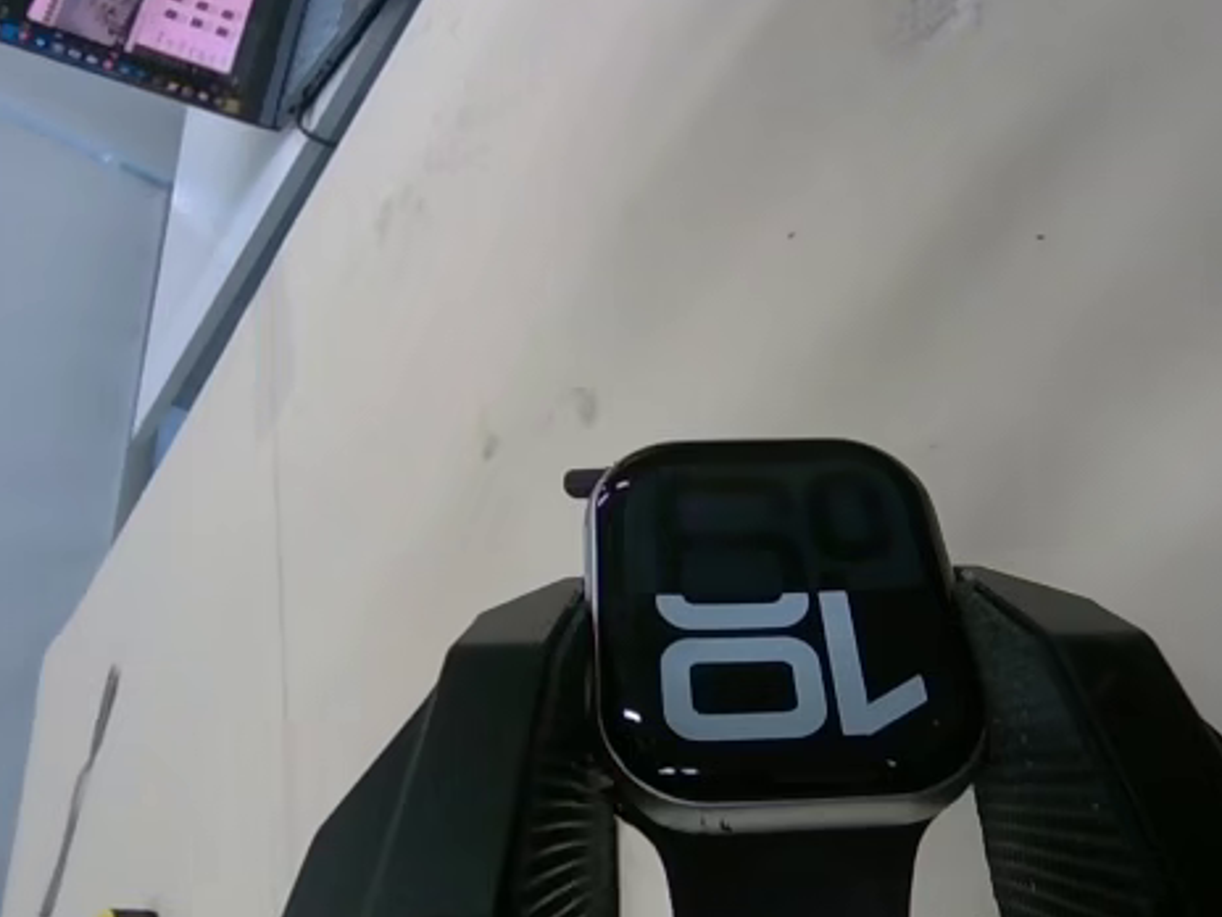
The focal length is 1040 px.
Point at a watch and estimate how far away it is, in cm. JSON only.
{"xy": [783, 665], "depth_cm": 8.5}
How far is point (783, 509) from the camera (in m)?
0.095
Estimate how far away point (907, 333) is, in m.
0.213
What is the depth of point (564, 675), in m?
0.080
